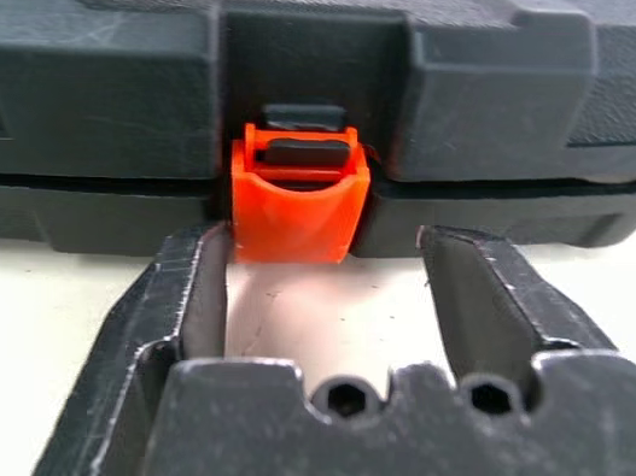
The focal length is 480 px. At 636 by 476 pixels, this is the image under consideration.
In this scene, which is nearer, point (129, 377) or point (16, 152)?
point (129, 377)

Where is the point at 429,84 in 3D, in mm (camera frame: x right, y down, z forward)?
(18, -25, 78)

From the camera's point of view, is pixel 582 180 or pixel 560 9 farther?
pixel 582 180

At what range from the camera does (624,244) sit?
150 mm

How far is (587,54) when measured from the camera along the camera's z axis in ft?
0.267

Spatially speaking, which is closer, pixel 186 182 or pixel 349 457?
pixel 349 457

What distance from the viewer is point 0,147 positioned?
8.3 centimetres

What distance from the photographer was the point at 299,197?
8.8 centimetres

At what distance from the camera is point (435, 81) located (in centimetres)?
7.8

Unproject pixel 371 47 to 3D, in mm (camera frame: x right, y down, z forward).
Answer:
(9, -33, 82)

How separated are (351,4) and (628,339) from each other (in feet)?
0.352

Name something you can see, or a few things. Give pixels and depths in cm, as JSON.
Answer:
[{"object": "orange latch", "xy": [299, 206], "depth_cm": 8.9}]

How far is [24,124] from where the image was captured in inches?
3.12

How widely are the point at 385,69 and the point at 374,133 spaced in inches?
0.54

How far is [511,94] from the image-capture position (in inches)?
3.24

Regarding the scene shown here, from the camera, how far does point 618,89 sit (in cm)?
9.0
